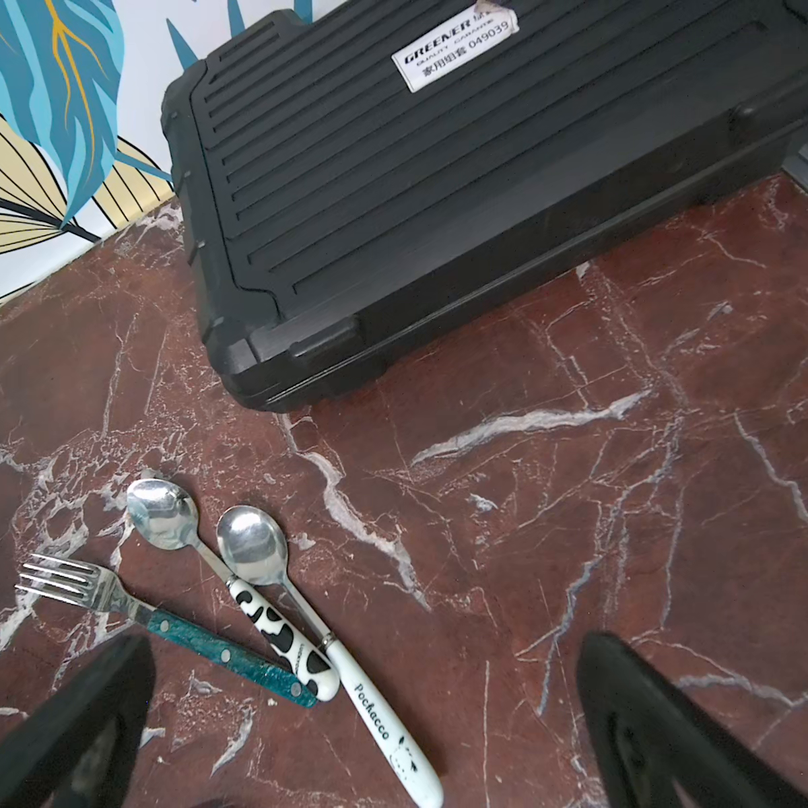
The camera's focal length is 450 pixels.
Suppose the picture is rotated 360 degrees. Which side of the gripper would the teal-handled fork @ (73, 582) then be on, right or left? Return JSON.
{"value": "left"}
For someone looking through this camera's viewfinder, is the large spoon @ (163, 509) on their left or right? Return JSON.
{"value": "left"}
